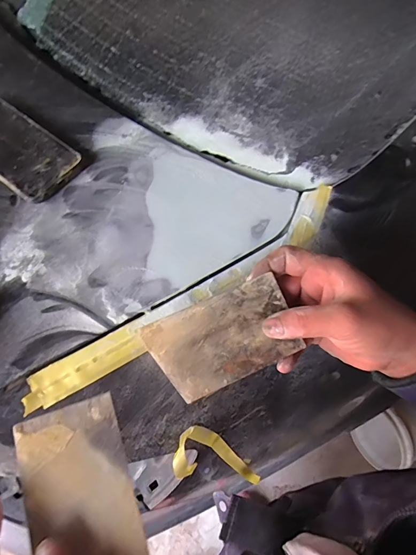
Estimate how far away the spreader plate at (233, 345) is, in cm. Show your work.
Edge pixels: (157, 364), (287, 304)
Real size ≈ 12.5 cm
Size in the image = √((287 - 157)² + (364 - 304)²) = 143 px
Focal length ≈ 360 px
Distance = focal length × real size / size in the image = 360 × 12.5 / 143 = 31.5 cm
